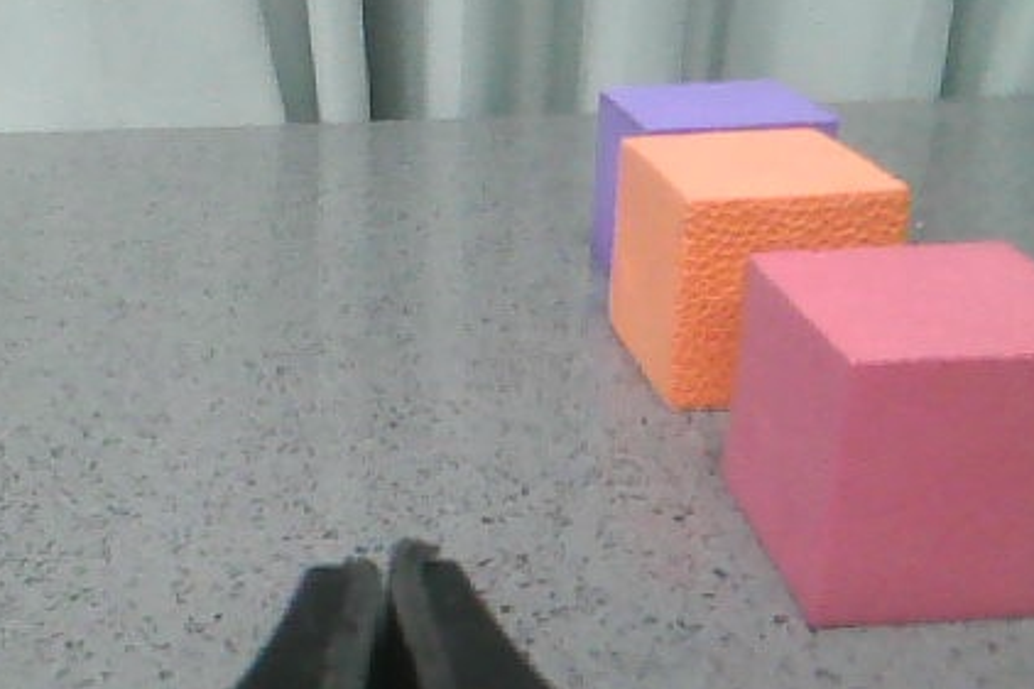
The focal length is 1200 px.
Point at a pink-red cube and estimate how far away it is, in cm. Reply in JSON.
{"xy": [942, 418], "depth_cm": 22.6}
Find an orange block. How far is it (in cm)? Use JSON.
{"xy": [711, 197], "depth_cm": 31.1}
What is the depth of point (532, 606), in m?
0.254
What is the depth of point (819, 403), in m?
0.237
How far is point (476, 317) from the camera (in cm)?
39.8
